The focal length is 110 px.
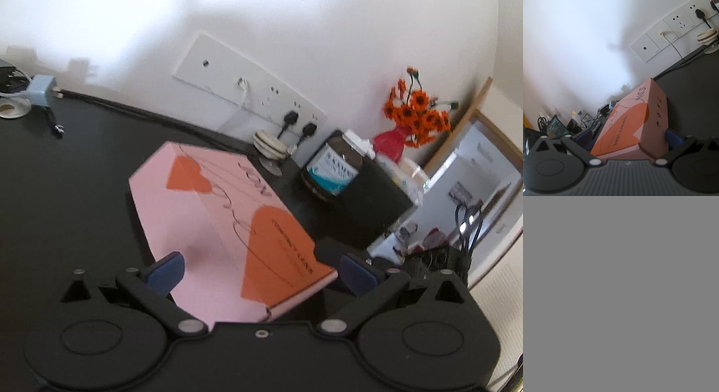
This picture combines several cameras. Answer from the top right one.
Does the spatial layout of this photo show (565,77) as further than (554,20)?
Yes

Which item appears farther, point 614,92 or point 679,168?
point 614,92

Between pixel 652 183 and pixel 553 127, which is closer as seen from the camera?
pixel 652 183

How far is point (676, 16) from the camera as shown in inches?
10.77

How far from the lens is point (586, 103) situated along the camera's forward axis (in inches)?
28.72

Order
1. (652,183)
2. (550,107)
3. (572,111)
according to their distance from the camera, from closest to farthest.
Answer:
(652,183)
(572,111)
(550,107)

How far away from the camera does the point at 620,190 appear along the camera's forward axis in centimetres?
3.5

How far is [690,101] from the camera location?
17.4 centimetres

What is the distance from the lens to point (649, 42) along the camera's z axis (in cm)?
37.3

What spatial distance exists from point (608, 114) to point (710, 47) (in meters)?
0.508

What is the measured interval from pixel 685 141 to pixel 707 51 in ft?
0.994

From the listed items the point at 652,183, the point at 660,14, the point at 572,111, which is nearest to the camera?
the point at 652,183

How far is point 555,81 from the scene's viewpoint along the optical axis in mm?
740

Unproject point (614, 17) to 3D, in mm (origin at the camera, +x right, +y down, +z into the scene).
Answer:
(-29, -323, 363)

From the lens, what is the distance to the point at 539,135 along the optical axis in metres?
0.208

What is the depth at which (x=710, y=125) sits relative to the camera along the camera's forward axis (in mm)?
107

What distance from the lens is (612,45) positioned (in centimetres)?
44.0

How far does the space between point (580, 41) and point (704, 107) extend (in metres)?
0.563

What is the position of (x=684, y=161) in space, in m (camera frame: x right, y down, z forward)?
(0.036, 0.036, 0.049)

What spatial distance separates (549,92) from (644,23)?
0.930 m

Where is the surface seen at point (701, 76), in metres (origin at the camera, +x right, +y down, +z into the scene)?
(0.172, -0.050, 0.192)

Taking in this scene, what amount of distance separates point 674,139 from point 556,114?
3.977ft

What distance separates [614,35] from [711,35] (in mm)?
360
